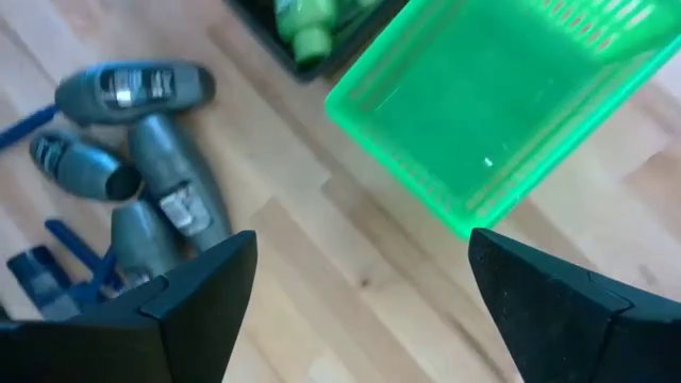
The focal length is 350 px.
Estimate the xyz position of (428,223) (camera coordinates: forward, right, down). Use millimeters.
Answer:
(240, 62, 23)

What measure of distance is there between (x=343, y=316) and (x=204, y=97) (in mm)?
194

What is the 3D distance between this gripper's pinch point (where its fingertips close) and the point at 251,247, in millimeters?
37

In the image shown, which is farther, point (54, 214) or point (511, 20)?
point (54, 214)

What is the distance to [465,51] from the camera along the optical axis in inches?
9.09

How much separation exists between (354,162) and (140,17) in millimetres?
218

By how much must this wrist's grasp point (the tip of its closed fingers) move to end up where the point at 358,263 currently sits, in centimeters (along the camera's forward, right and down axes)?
(14.1, 0.4, 3.4)

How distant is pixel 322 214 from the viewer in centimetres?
25.6

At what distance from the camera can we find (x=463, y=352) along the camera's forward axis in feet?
0.773

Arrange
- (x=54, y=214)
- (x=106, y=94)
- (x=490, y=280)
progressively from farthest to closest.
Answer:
(x=54, y=214) > (x=106, y=94) > (x=490, y=280)

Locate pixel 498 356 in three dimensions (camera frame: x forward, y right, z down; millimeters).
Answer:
(231, 108, 112)

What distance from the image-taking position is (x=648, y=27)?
0.175 m

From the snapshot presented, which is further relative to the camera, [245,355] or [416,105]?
[245,355]

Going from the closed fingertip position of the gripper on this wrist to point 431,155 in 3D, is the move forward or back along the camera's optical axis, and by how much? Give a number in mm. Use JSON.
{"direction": "forward", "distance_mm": 127}

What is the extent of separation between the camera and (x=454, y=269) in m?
0.236

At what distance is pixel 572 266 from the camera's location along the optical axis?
78 mm

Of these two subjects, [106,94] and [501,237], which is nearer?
[501,237]

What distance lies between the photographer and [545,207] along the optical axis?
0.223 meters

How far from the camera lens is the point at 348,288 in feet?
0.828

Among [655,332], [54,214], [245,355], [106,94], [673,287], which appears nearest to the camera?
[655,332]

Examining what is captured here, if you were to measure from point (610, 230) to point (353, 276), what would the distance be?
16.8 cm

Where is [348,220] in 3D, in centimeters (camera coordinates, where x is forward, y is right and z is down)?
(25.2, 0.7, 2.2)

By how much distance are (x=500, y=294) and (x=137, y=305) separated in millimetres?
84

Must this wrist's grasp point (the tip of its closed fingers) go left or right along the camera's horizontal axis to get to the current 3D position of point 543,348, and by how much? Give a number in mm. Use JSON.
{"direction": "right", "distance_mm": 35}

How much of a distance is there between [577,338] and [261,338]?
0.243 m

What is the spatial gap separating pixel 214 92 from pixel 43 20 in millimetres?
186

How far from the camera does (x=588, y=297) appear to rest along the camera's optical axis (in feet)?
0.211
